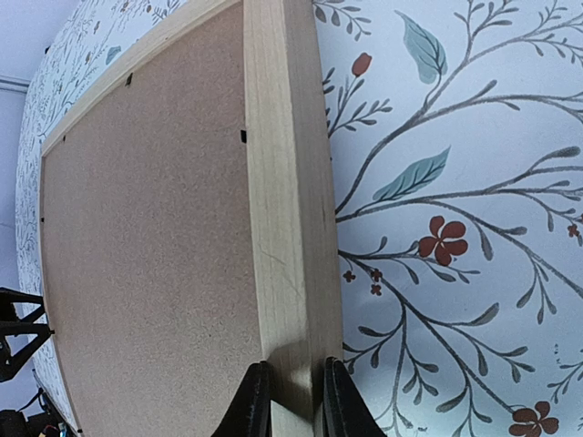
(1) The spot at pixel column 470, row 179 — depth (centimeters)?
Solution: It's about 8 cm away.
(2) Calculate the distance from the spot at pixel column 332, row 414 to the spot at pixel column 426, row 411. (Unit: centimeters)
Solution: ~5 cm
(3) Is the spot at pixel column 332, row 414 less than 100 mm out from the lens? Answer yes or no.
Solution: yes
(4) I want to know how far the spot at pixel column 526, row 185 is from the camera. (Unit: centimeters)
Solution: Somewhere near 7 cm.
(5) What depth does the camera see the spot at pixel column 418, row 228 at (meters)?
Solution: About 0.09 m from the camera.
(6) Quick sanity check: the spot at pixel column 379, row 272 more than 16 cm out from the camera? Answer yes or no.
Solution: no
